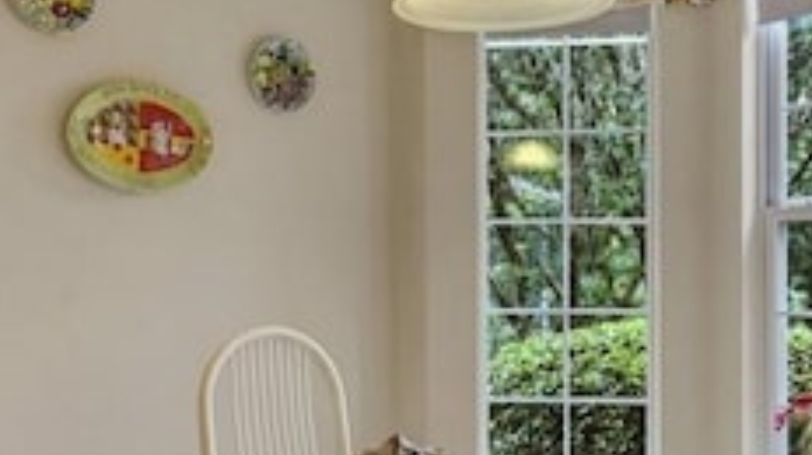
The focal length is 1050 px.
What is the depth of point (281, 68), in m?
3.166
